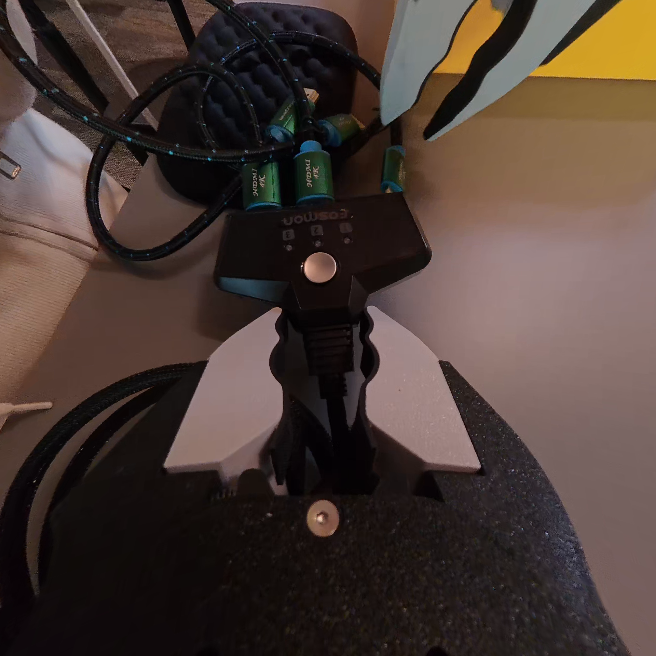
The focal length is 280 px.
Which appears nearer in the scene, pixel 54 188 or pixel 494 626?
pixel 494 626

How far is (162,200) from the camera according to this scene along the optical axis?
0.624 ft

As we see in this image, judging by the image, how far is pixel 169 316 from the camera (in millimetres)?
167

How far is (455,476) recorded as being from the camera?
0.061 m

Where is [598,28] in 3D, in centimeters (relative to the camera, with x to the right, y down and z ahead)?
(18.2, -20.1, 18.5)

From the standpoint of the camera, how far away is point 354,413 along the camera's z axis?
14.9 cm

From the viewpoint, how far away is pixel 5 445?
0.480 feet

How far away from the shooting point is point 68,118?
1193 millimetres

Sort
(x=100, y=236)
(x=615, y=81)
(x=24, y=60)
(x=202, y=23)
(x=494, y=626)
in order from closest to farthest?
(x=494, y=626) → (x=24, y=60) → (x=100, y=236) → (x=615, y=81) → (x=202, y=23)

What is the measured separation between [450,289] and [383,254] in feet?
0.228

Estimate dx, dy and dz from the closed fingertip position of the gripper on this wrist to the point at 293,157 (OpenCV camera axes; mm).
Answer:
(-17, -84, 5)

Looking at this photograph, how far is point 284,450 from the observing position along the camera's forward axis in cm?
7.5

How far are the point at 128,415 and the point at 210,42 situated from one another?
0.864 feet

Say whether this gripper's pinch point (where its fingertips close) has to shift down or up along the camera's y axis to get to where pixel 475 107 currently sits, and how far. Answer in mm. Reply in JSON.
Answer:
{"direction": "up", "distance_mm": 109}

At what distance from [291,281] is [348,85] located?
17.5 centimetres

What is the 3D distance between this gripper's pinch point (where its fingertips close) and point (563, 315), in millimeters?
142

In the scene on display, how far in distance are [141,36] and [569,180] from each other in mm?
2042

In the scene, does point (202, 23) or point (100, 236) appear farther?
point (202, 23)

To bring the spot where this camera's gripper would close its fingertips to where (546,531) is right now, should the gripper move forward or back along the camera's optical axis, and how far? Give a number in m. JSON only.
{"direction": "back", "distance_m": 0.092}

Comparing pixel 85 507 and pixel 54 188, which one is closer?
pixel 85 507

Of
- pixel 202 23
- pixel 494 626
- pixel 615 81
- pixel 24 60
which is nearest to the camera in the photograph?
pixel 494 626

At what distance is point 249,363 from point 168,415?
1.05 inches

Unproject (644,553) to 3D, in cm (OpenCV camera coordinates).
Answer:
(14.8, 10.6, 12.9)

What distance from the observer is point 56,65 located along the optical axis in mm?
1297

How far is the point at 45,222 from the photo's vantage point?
0.169m

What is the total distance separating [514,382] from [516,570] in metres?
0.131

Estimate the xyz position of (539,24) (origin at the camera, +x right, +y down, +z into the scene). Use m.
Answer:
(0.089, -0.128, 0.116)
